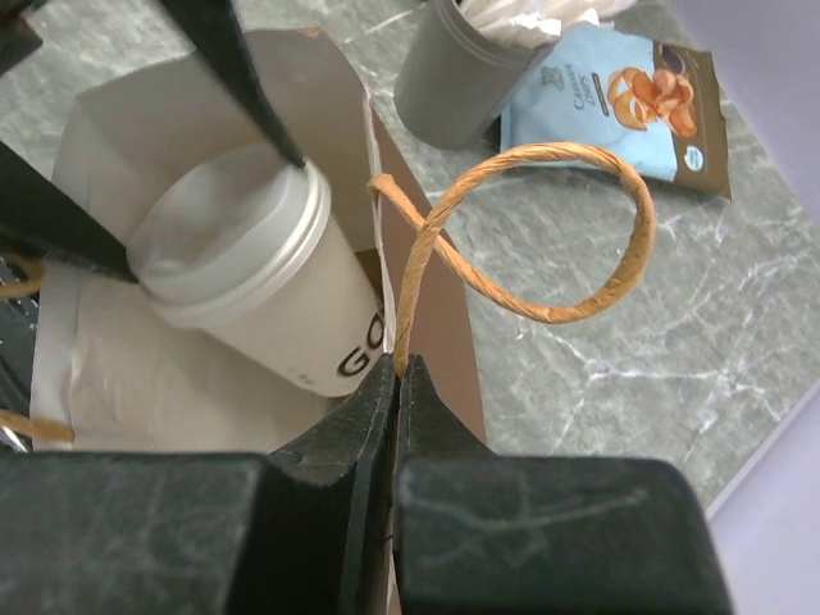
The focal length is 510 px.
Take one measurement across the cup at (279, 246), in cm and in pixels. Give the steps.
Actual span ≈ 8.1 cm
Edge pixels: (232, 345), (317, 170)
Span in pixels = √((317 − 232)² + (345 − 170)²) = 195 px
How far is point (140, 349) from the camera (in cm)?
22.0
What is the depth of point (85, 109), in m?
0.199
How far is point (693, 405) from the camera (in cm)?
53.4
